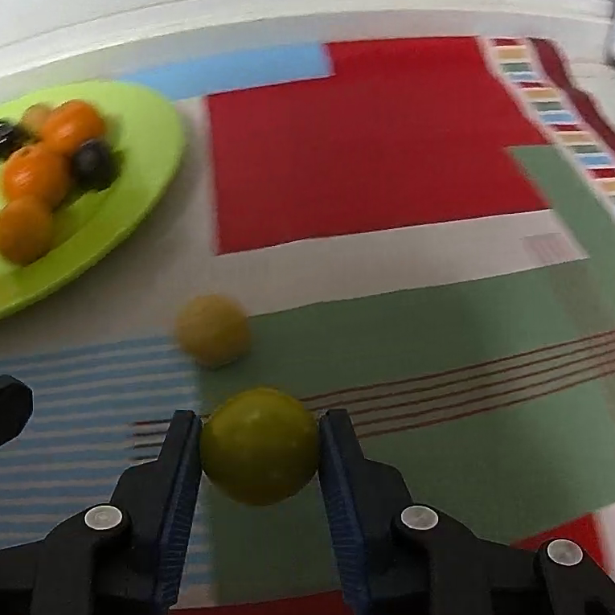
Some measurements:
> If the image is revealed gradually from the bottom up, which of the yellow-green fruit @ (260,444) or the tan round fruit @ (211,330) appears last?
The tan round fruit
> Suppose a laser rangefinder on the camera measures both. Which reflection returns later, the tan round fruit @ (211,330) or the yellow-green fruit @ (260,444)?
The tan round fruit
